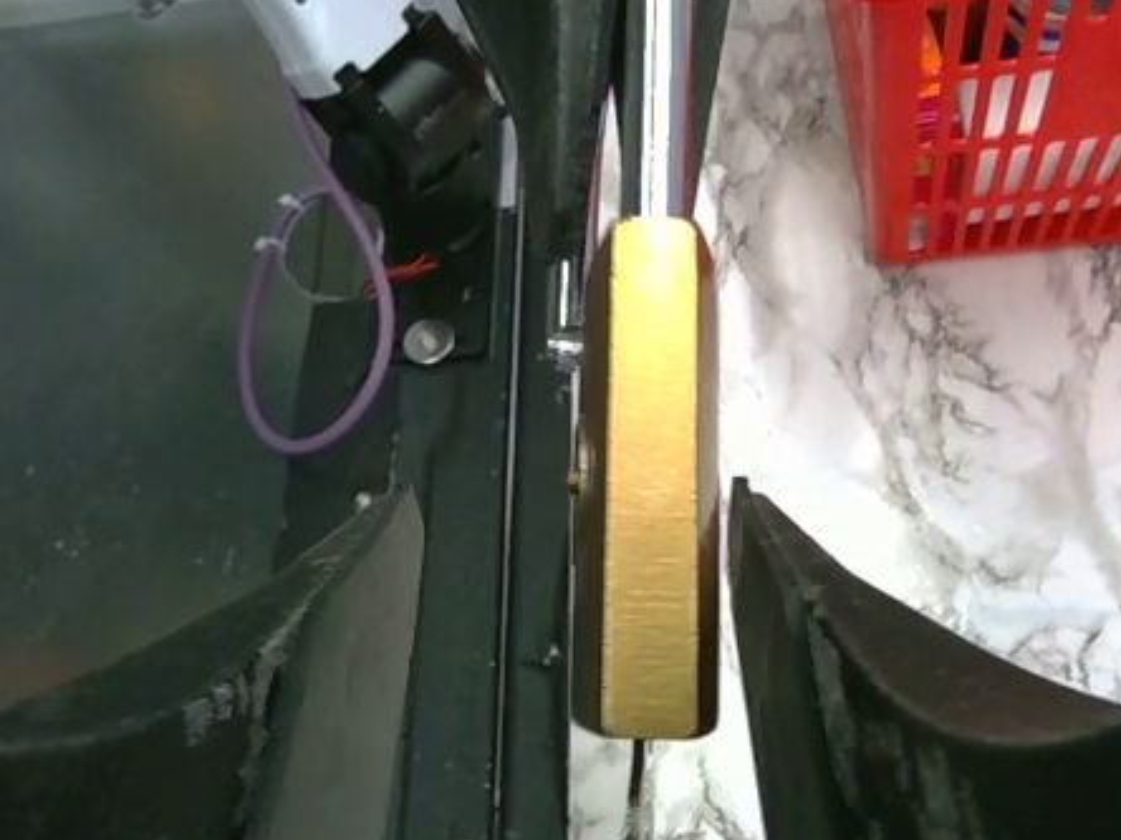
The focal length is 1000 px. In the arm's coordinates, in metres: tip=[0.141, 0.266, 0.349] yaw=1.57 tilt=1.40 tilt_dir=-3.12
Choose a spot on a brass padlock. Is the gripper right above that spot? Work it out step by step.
Brass padlock: pixel (645, 472)
Spot straight below the gripper: (695, 811)
Gap right in the image ≈ 0.016 m, after correcting for the viewing angle (in raw pixels, the point is left of the landing spot)
Gap up in the image ≈ -0.018 m, after correcting for the viewing angle (in raw pixels, the point is above the landing spot)
Image right, in the arm's axes = (cos(yaw), sin(yaw)) = (cos(1.57), sin(1.57)) = (0.001, 1.000)
Image up, in the arm's axes = (-sin(yaw), cos(yaw)) = (-1.000, 0.001)
Move = gap right · image right + gap up · image up = 0.016 · (0.001, 1.000) + (-0.018) · (-1.000, 0.001) = (0.018, 0.016) m
New position = tip + move = (0.141, 0.266) + (0.018, 0.016) = (0.159, 0.282) m
Distance to move = √(0.018² + 0.016²) = 0.024 m
Lined up (within 0.02 m)? 0.024 ≥ 0.02, so no
